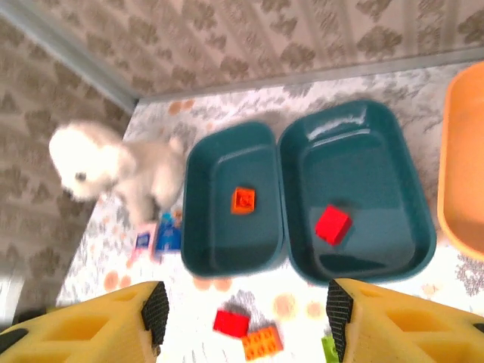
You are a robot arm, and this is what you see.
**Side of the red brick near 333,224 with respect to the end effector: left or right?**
right

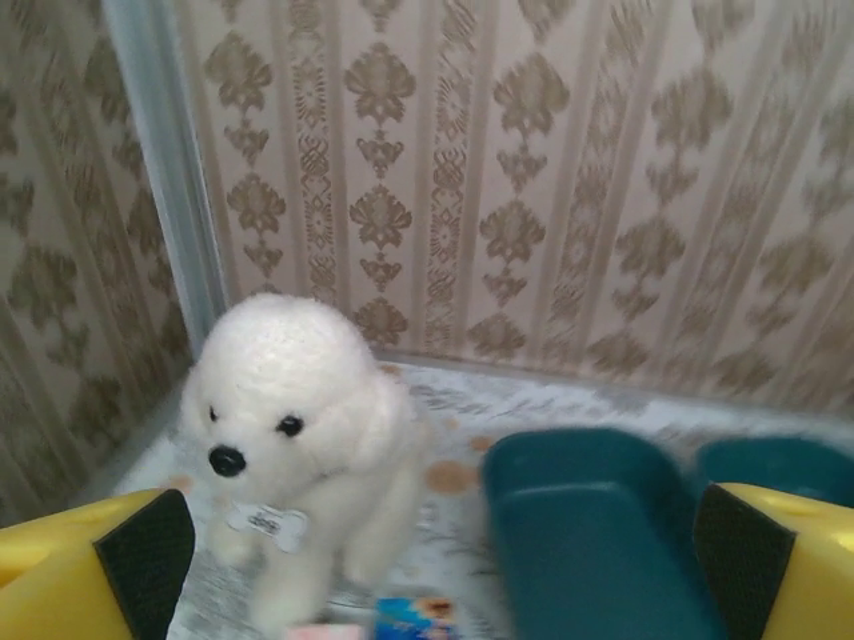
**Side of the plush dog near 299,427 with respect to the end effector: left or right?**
left

